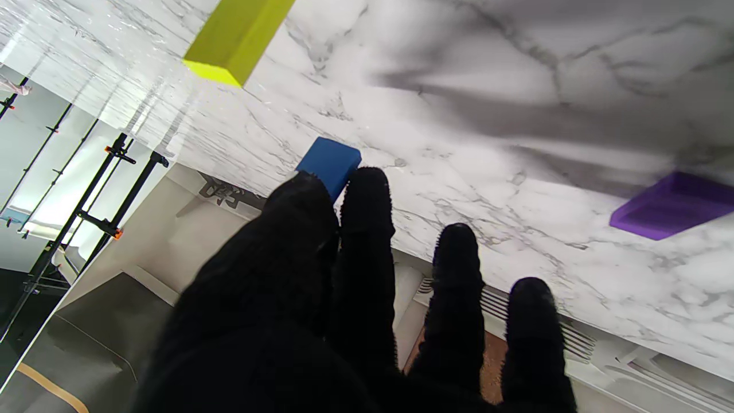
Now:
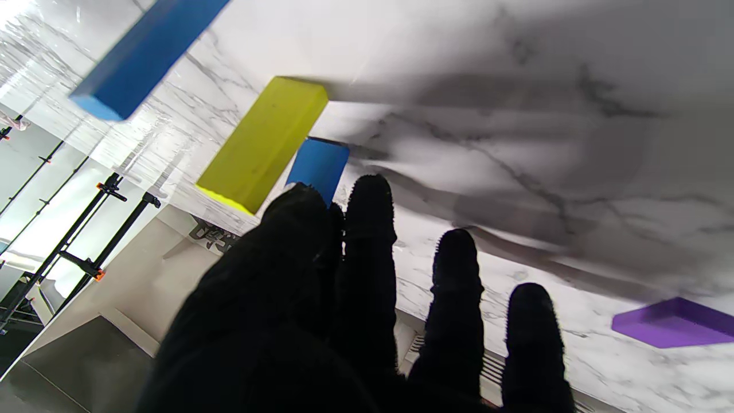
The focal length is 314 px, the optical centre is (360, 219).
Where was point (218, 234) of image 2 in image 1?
[228, 190]
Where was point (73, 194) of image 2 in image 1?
[84, 163]
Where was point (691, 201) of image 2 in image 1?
[685, 28]
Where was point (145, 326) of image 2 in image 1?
[166, 280]
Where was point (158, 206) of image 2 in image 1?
[166, 166]
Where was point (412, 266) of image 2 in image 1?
[413, 191]
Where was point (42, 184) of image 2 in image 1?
[53, 154]
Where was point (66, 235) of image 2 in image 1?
[81, 200]
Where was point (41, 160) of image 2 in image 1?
[49, 130]
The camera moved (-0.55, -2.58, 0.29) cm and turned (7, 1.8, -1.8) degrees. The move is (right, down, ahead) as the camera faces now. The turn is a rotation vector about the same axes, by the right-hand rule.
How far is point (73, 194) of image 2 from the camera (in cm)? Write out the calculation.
In image 1: (84, 163)
Lens distortion: small
Corrected for the turn = (84, 163) rotated by (-7, -1.8, 1.8) degrees = (72, 192)
Disparity in y = 192 - 194 = -2 px, too small to triangulate
Estimated depth ≈ 401.6 cm
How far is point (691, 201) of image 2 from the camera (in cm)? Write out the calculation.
In image 1: (685, 28)
Lens distortion: too large to triangulate
Estimated depth ≈ 6.8 cm
